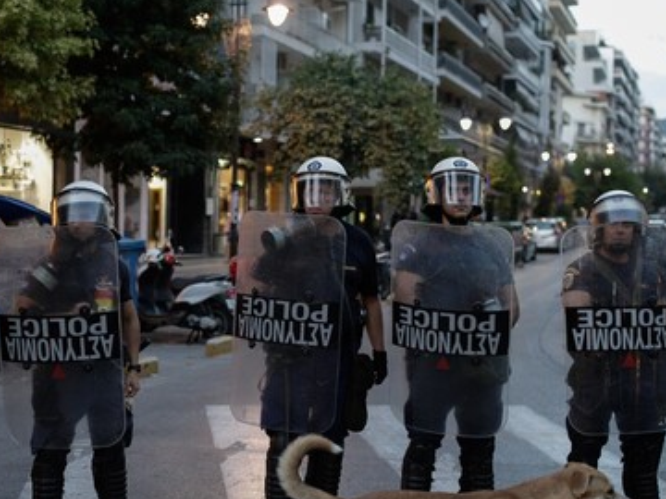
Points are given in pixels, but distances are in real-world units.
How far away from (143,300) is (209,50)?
24.7 ft

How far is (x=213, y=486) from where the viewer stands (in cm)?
651

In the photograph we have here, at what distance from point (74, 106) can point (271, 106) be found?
43.3 ft

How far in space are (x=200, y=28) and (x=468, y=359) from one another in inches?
633

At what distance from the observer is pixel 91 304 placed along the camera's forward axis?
5.01 metres

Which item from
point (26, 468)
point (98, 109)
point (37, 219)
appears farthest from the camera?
point (98, 109)

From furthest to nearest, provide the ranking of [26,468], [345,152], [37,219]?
[345,152] > [37,219] > [26,468]

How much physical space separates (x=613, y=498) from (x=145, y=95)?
16.8m

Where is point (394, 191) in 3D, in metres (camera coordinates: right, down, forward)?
(1.81, -1.70, 31.03)

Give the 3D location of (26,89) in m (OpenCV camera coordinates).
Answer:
(-4.07, -2.13, 13.93)

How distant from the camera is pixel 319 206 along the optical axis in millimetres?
5413

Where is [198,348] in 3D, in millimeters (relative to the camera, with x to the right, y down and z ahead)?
(-1803, 1330, 14108)

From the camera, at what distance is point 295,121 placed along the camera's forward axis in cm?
2937

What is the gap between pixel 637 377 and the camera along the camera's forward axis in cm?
548

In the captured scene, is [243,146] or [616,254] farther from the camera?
[243,146]

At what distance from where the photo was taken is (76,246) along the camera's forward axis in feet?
16.4

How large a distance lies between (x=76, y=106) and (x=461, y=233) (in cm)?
1355

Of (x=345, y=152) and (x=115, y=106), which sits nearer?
(x=115, y=106)

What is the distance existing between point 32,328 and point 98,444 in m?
0.65

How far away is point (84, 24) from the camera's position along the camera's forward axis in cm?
1490

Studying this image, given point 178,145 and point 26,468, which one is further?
point 178,145

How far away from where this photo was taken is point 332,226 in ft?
16.9

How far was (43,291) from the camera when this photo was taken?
4985 millimetres
